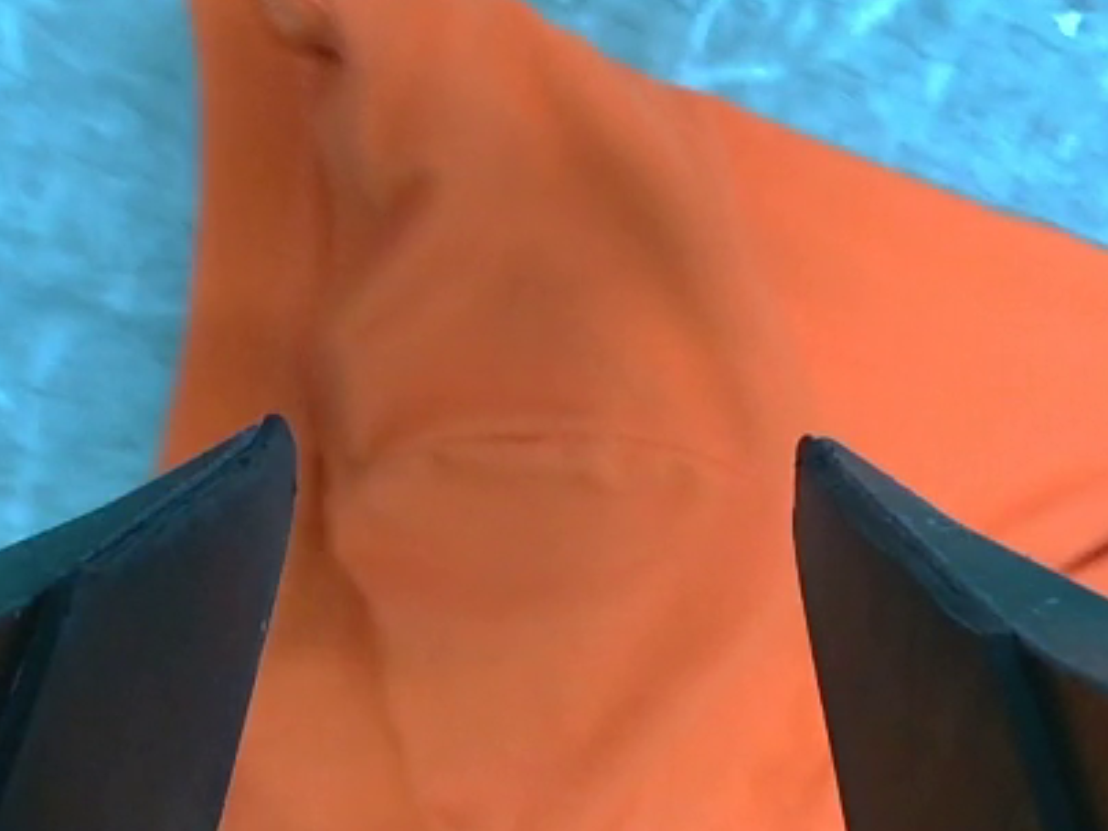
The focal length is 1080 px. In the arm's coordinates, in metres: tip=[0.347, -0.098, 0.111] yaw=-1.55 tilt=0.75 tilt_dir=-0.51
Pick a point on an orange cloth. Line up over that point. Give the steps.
Orange cloth: pixel (547, 300)
Where the gripper would land: (383, 320)
Offset right in the picture: about 0.038 m
Offset up in the picture: about 0.000 m
Picture right, in the arm's axes = (cos(yaw), sin(yaw)) = (cos(-1.55), sin(-1.55)) = (0.021, -1.000)
Picture up, in the arm's axes = (-sin(yaw), cos(yaw)) = (1.000, 0.021)
Move = offset right * picture right + offset up * picture up = 0.038 * (0.021, -1.000) + 0.000 * (1.000, 0.021) = (0.001, -0.038) m
Goal = tip + move = (0.347, -0.098) + (0.001, -0.038) = (0.348, -0.136) m
Length of the move = sqrt(0.001^2 + (-0.038)^2) = 0.038 m
Lined up already (within 0.02 m)? 0.038 >= 0.02, so no
